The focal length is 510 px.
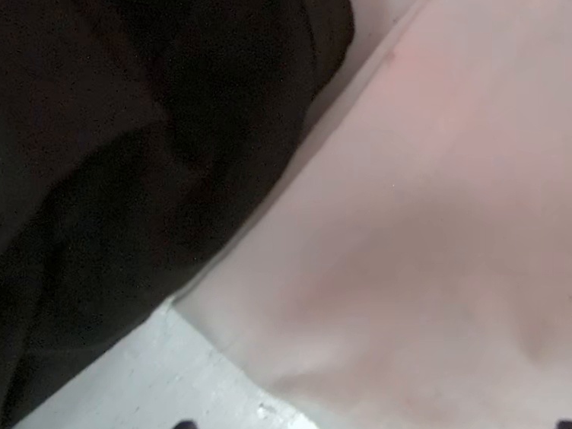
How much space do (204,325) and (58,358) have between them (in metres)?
0.029

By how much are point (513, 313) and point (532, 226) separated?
0.019 m

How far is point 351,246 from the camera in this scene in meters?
0.115

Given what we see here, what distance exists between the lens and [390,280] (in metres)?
0.115

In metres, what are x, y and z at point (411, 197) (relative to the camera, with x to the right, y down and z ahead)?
(0.028, -0.004, 0.109)

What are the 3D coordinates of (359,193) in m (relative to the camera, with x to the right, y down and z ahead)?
(0.017, -0.005, 0.111)

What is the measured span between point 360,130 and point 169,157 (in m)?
0.042

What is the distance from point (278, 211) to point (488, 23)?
59 millimetres

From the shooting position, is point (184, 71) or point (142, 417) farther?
point (142, 417)

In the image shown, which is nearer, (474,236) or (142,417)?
(474,236)

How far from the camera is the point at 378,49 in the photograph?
0.103 m

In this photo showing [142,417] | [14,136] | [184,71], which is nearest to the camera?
[14,136]

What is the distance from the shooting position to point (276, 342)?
122 mm

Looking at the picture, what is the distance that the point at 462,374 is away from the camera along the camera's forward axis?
0.116 metres

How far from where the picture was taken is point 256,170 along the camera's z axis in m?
0.091

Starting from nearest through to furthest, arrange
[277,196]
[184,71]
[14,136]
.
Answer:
[14,136], [184,71], [277,196]

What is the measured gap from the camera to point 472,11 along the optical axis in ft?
0.316

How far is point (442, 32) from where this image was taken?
0.099 m

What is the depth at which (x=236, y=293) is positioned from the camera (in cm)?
12.1

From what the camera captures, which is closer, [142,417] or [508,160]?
[508,160]

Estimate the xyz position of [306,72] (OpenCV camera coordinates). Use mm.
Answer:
(4, -23, 87)

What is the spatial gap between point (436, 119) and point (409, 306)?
0.131 ft
